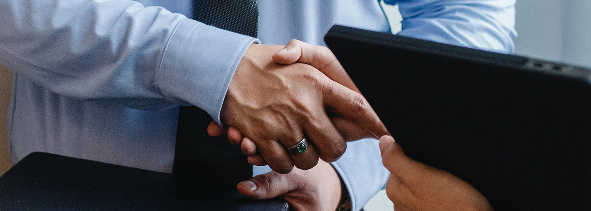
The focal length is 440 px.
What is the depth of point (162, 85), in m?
0.48
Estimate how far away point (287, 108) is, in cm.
48.8
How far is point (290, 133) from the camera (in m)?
0.49
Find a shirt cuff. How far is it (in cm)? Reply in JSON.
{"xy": [200, 65], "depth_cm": 47.1}
